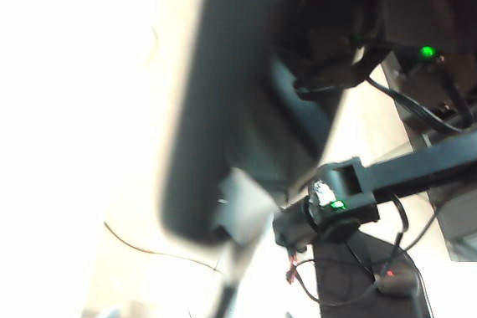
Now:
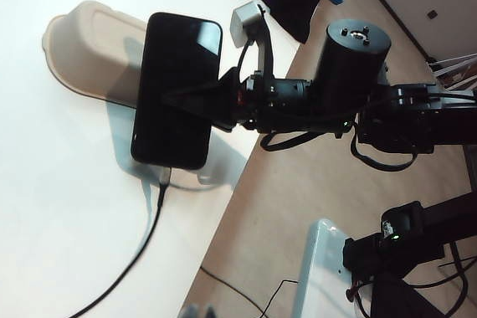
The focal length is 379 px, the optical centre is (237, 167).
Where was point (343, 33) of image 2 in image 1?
moved
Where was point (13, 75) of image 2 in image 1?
out of view
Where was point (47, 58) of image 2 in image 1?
out of view
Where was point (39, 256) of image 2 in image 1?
out of view
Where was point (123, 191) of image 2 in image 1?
out of view
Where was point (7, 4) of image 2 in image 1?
out of view
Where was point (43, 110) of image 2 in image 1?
out of view
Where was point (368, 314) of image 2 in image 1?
[314, 287]
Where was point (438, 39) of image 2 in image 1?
out of view
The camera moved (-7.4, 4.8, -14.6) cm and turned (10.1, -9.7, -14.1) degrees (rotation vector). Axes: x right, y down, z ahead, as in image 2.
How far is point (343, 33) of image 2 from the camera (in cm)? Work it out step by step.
In image 1: it moved, so can't triangulate
Depth: about 35.0 cm
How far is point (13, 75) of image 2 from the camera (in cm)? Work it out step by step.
In image 1: out of view, so can't triangulate
Depth: about 38.7 cm
